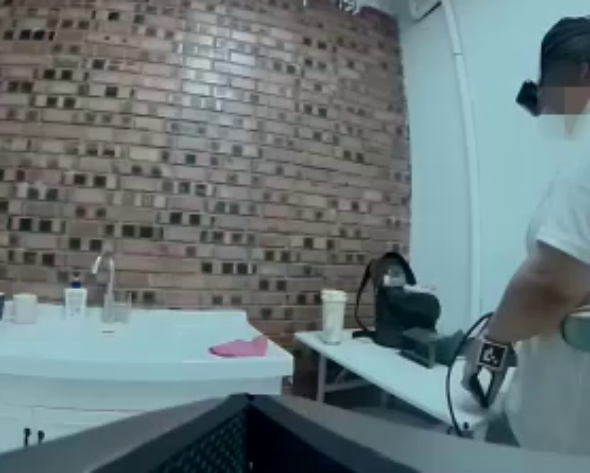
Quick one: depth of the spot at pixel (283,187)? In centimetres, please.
143.1 cm or so.
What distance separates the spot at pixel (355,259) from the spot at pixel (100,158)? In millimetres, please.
It's about 1240 mm.
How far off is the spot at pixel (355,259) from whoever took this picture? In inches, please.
Around 62.4 in.
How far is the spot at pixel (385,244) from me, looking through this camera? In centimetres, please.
About 167.2 cm from the camera.
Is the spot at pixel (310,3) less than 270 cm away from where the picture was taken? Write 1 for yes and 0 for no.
1
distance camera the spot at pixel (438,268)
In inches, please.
About 61.9 in from the camera.
